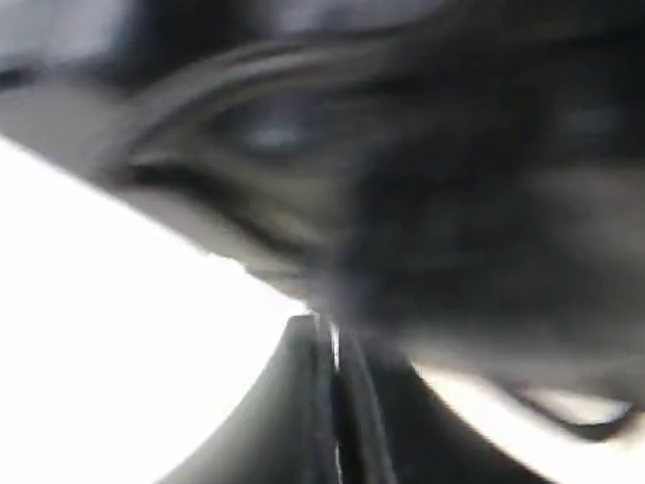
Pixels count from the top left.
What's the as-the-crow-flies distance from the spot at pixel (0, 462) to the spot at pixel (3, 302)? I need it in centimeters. 10 cm
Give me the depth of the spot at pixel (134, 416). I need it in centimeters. 44 cm
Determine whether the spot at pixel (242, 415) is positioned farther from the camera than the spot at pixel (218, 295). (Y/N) N
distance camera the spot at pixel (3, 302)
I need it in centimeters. 37 cm
